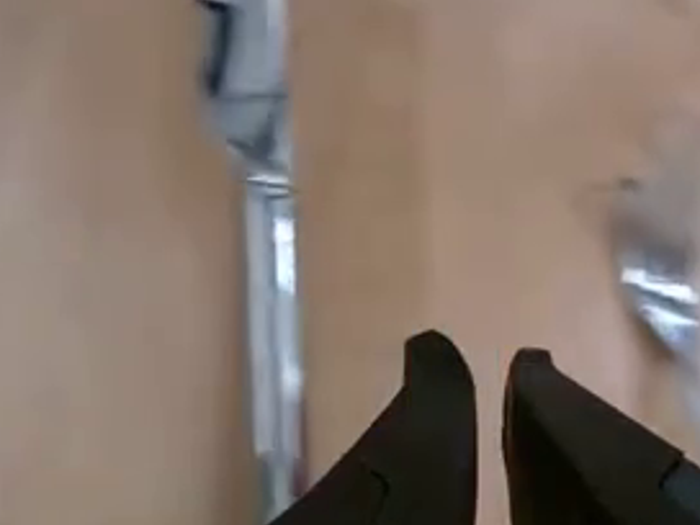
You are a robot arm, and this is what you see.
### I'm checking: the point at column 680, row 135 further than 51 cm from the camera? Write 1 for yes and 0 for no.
0

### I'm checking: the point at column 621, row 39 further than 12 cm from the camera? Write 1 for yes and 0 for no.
1

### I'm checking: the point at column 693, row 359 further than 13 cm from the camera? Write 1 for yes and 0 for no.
1

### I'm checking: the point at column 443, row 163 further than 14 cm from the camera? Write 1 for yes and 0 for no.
1

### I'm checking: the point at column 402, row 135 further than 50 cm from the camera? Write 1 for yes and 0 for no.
0

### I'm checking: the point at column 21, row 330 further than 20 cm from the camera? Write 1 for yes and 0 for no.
0

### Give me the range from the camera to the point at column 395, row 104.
22 cm

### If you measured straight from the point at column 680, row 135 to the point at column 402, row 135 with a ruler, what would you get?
12 cm

